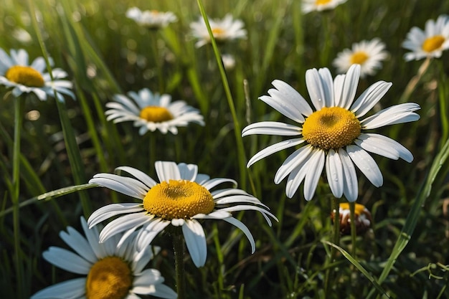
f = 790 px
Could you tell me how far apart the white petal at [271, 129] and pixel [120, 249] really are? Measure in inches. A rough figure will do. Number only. 2
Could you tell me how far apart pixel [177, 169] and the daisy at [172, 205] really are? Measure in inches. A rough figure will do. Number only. 1
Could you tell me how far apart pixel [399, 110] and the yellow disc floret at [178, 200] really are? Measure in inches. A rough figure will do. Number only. 2
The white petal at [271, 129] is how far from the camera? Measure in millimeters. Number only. 204
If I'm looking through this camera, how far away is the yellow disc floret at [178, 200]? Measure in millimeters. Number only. 190
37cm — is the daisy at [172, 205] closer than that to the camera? Yes.
